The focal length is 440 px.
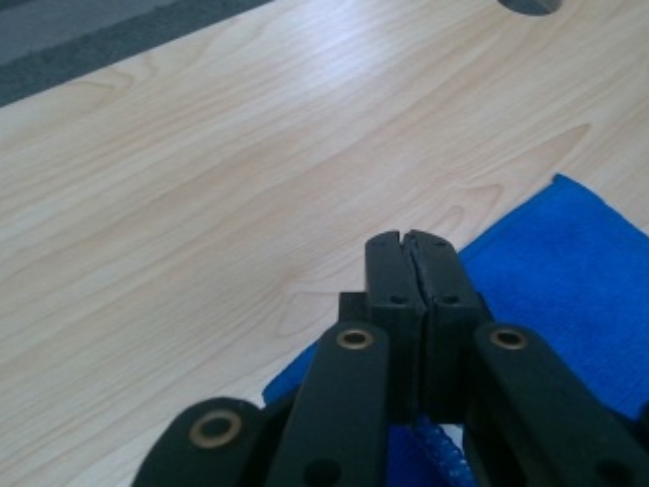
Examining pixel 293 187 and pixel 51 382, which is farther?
pixel 293 187

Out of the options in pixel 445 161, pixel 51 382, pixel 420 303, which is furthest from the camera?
pixel 445 161

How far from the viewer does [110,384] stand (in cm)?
17.4

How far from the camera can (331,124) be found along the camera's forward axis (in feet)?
0.767

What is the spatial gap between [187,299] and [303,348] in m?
0.053

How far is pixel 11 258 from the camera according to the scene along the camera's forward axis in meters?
0.200

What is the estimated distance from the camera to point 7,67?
108.1 cm

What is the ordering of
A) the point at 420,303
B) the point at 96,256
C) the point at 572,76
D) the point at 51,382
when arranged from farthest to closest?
the point at 572,76 > the point at 96,256 > the point at 51,382 > the point at 420,303

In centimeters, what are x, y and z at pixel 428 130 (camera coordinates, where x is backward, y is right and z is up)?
(-23.1, 5.6, 6.0)

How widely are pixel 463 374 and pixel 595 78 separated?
0.830 feet

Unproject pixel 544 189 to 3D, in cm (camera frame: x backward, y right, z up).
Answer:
(-21.0, 10.9, 2.7)

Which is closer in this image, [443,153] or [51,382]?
[51,382]

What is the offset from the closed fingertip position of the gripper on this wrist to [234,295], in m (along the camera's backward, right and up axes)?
(-0.077, -0.056, -0.014)

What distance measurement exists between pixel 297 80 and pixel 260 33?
4.6cm

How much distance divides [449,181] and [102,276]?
0.539 feet

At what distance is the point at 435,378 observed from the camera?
0.079 meters

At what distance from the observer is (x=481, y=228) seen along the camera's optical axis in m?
0.202

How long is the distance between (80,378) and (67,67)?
3.723ft

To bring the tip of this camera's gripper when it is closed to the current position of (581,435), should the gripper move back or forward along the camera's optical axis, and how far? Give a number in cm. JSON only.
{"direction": "back", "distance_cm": 6.4}

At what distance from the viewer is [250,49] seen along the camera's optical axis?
0.862ft

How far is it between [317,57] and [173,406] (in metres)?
0.199

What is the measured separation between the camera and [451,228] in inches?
7.96

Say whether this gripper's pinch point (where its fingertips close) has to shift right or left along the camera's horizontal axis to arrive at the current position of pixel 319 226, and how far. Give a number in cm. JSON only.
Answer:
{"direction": "left", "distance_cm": 2.1}

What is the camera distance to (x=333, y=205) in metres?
0.210

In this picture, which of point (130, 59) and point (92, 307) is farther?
point (130, 59)

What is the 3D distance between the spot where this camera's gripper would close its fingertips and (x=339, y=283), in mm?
80

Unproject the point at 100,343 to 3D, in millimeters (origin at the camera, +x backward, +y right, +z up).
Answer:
(-181, -88, -40)
